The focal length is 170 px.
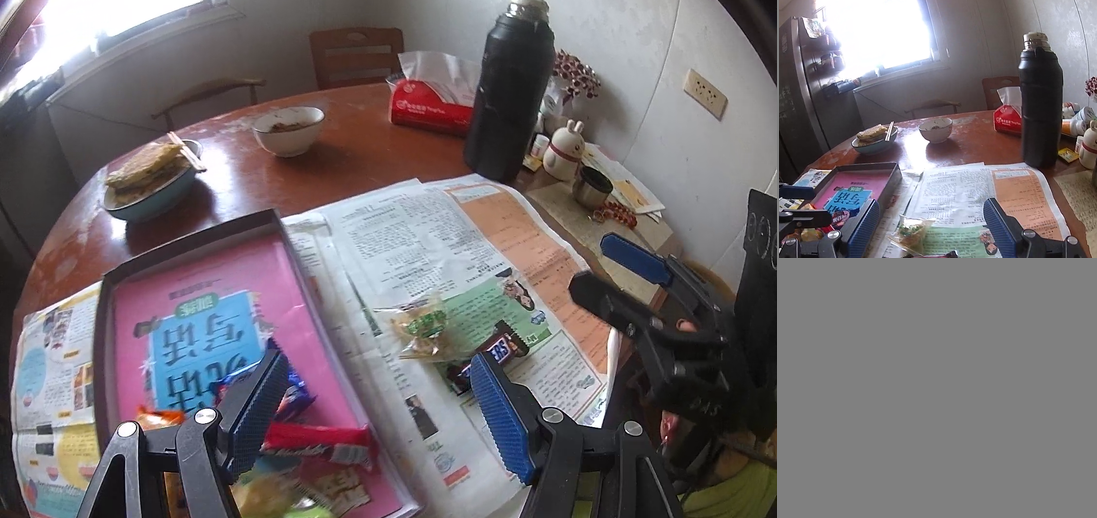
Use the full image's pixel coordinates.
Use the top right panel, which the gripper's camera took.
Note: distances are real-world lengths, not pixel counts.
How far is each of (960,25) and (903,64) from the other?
2.032 ft

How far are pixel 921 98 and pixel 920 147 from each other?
959mm

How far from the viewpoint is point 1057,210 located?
19.9 centimetres

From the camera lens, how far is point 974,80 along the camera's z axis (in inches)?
53.19

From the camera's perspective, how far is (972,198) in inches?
10.90

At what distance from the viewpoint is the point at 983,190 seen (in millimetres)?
289

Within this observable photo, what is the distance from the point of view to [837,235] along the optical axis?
0.196 ft

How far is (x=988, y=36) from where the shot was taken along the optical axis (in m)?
1.224

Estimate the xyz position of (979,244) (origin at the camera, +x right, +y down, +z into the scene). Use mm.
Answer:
(62, 160, 184)

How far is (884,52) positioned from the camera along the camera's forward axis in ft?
4.529

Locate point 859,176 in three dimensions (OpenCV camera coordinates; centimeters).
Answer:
(-21.4, 12.2, 39.5)

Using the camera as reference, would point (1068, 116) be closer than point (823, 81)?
Yes

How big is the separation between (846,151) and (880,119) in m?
0.875

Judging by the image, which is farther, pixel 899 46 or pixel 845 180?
pixel 899 46

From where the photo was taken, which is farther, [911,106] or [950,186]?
[911,106]

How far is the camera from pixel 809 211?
103 mm

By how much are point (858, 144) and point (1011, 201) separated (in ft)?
1.800
